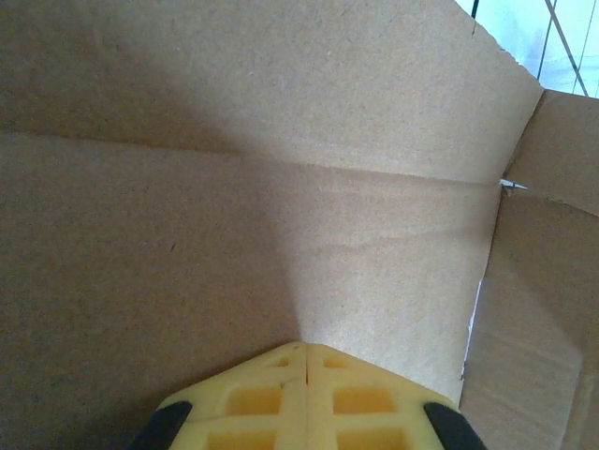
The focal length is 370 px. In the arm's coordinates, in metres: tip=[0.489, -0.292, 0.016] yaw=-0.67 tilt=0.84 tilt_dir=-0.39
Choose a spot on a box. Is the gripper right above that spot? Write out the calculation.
Box: pixel (238, 178)
Spot straight below the gripper: (287, 353)
Offset right in the image ≈ -0.014 m
Offset up in the image ≈ 0.047 m
Image right, in the arm's axes = (cos(yaw), sin(yaw)) = (cos(-0.67), sin(-0.67)) = (0.784, -0.621)
Image up, in the arm's axes = (-sin(yaw), cos(yaw)) = (0.621, 0.784)
Move = offset right × image right + offset up × image up = -0.014 × (0.784, -0.621) + 0.047 × (0.621, 0.784) = (0.018, 0.046) m
Target = tip + move = (0.489, -0.292) + (0.018, 0.046) = (0.507, -0.246) m
Distance to move = √(0.018² + 0.046²) = 0.049 m
Lined up (within 0.02 m)? 0.049 ≥ 0.02, so no
